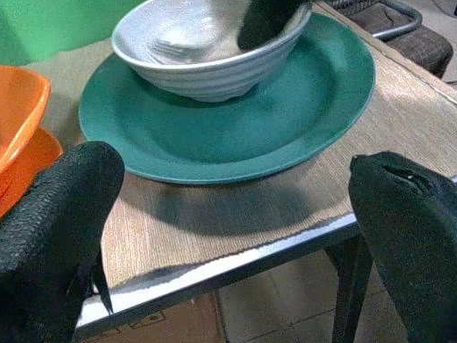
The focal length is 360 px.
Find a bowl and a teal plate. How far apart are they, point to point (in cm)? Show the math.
Bowl: pixel (176, 38), depth ≈ 32.1 cm
Teal plate: pixel (170, 138), depth ≈ 26.8 cm
Offset across the image ≈ 8.7 cm
Depth offset = 32.1 - 26.8 = 5.3 cm
Total distance = √(offset across the image² + depth offset²) = √(8.7² + 5.3²) = 10.2 cm
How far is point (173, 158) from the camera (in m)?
0.25
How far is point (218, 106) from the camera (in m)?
0.28
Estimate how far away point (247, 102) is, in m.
0.28
